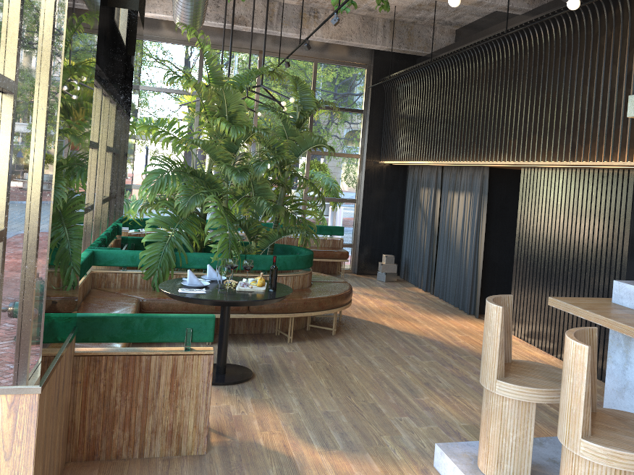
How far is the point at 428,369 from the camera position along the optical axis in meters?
6.13

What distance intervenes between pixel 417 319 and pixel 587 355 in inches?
218

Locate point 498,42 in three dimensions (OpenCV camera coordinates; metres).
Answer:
(2.07, -2.23, 7.05)

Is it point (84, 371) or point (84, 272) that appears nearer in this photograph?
point (84, 371)

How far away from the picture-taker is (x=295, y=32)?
10223mm

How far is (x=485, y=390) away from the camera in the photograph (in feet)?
12.1

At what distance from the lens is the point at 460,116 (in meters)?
8.14

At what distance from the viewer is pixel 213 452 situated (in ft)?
13.7

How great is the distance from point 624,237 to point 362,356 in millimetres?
2750

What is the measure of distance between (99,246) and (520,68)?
15.7 feet

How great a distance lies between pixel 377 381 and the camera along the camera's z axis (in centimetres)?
570

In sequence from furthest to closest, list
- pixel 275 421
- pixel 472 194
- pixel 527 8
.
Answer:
pixel 472 194 → pixel 527 8 → pixel 275 421

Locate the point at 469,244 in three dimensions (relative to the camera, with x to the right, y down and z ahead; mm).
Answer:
(2111, 104, 8789)

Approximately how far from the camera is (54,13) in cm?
276

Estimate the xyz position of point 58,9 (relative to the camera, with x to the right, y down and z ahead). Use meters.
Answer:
(-1.09, -0.97, 2.76)

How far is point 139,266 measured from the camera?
6533 millimetres

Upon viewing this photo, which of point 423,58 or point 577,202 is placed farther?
point 423,58

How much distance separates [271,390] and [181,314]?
1.54m

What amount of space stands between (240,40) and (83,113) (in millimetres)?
7808

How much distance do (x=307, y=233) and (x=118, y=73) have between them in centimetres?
263

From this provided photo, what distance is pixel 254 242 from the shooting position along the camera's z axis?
7.60 m

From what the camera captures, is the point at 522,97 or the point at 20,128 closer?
the point at 20,128

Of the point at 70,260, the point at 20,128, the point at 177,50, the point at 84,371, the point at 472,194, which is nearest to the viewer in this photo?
the point at 20,128
